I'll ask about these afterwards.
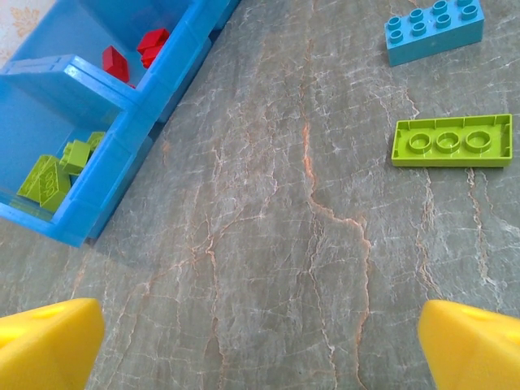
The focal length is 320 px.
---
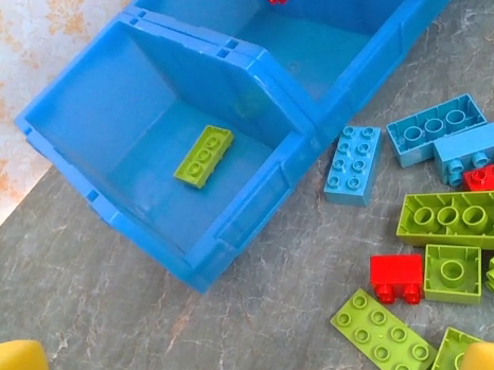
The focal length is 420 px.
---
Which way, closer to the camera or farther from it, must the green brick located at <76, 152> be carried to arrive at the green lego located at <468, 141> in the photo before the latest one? closer
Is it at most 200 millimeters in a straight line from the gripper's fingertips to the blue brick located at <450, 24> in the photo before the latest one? no
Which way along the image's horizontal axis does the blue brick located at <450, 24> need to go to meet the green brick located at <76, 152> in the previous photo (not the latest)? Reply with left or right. left
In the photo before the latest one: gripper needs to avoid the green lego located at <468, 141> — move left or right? left
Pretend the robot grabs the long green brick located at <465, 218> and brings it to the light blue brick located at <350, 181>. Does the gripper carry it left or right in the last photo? left
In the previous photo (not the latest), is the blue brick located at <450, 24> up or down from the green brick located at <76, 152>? up
